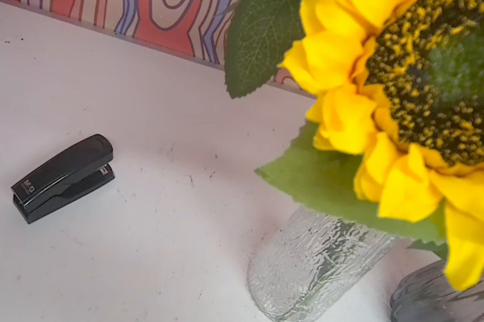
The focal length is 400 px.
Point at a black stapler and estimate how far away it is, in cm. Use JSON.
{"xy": [77, 171], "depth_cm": 38.6}
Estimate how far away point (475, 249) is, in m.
0.095
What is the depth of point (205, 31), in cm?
60.1
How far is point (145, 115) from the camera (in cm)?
51.0
